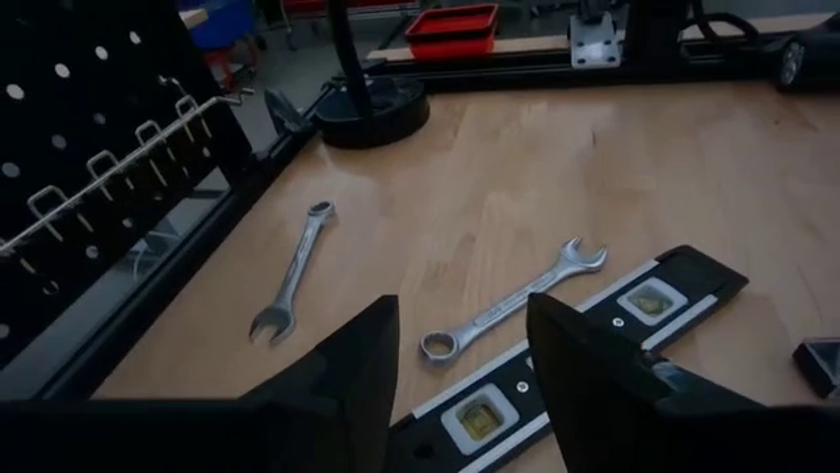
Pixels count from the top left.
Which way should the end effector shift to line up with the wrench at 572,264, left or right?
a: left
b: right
b
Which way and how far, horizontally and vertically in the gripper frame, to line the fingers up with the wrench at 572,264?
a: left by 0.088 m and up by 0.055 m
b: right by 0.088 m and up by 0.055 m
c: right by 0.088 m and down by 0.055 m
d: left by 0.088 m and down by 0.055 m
c
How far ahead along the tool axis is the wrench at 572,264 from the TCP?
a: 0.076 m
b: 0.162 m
b
